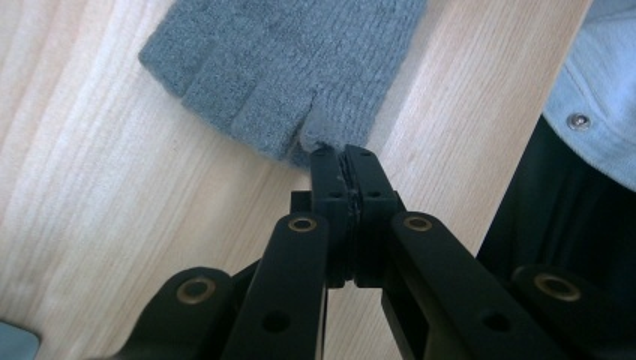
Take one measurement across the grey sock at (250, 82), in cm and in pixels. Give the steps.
Physical size ≈ 9.1 cm
Edge pixels: (162, 82), (390, 82)
Size in the image = 390 - 162 = 228 px
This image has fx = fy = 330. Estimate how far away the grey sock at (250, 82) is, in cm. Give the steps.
Depth = focal length * physical size / size in the image = 330 * 9.1 / 228 = 13.2 cm
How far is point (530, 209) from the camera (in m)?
0.183
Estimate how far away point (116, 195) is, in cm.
14.0
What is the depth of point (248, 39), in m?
0.122
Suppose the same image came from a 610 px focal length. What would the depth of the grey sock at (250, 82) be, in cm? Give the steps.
Depth = focal length * physical size / size in the image = 610 * 9.1 / 228 = 24.3 cm
